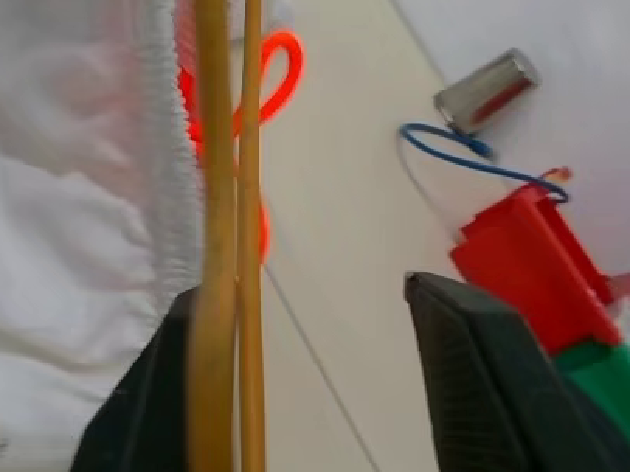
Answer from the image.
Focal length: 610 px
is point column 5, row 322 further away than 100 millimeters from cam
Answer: Yes.
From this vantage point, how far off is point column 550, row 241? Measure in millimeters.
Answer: 430
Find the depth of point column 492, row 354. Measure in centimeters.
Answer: 7.1
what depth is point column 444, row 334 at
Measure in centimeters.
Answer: 8.3
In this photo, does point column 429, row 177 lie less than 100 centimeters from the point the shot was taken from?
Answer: Yes.
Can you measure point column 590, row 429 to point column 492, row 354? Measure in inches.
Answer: 0.5
